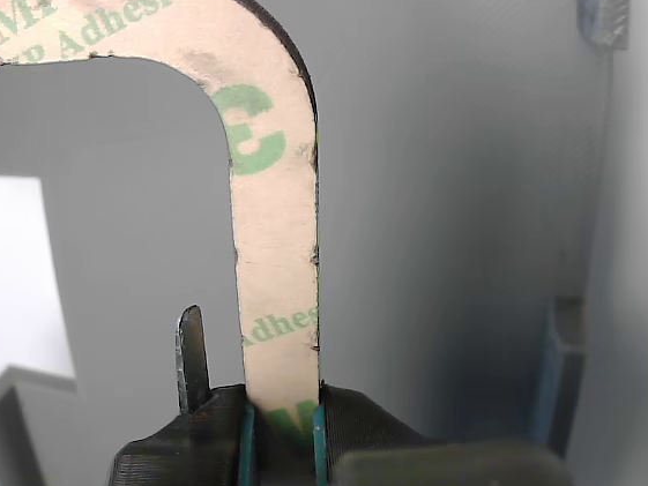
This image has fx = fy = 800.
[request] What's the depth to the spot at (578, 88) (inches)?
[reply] 6 inches
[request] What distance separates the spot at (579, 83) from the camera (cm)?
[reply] 16 centimetres
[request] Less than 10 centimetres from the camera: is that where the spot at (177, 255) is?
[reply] Nope
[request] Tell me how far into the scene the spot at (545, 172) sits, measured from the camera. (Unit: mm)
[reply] 172 millimetres
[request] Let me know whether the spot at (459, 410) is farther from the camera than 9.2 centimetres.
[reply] Yep
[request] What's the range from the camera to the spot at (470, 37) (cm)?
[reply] 16 centimetres
